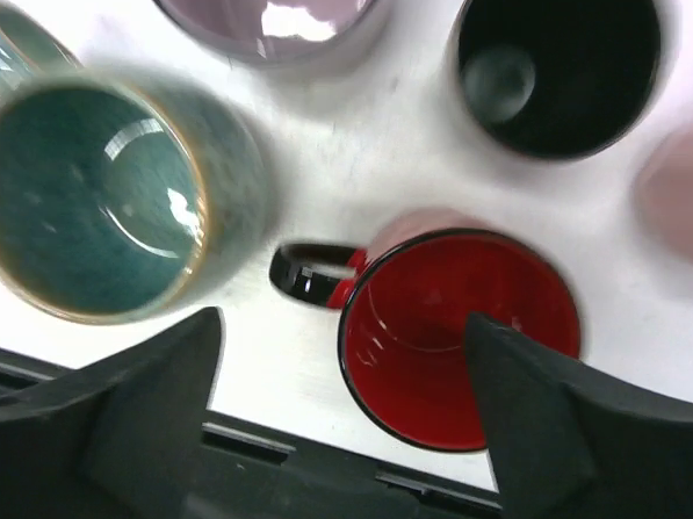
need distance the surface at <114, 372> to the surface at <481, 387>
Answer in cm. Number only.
9.4
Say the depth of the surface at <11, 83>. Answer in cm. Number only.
16.2
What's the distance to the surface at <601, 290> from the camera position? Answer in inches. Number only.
9.5
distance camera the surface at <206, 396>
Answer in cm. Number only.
13.2
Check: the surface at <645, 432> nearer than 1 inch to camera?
No
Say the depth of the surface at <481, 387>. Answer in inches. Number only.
5.1
